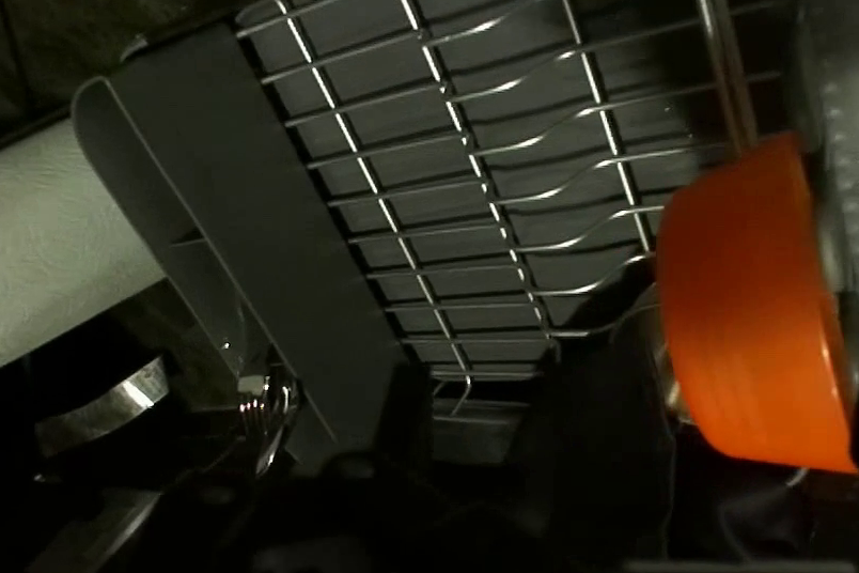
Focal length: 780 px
How long would the orange bowl be if I held it up to a ruler (cm)?
I'd put the orange bowl at 9.9 centimetres.
What's the actual width across the orange bowl (cm)?
Approximately 5.1 centimetres.
please estimate depth for the orange bowl
Answer in cm.
Somewhere near 23.2 centimetres.
